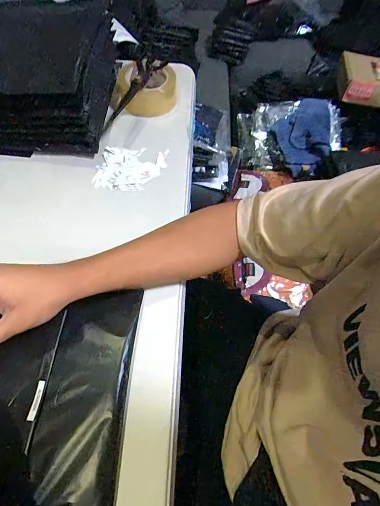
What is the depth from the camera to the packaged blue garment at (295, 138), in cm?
102.7
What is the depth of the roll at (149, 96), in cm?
61.8
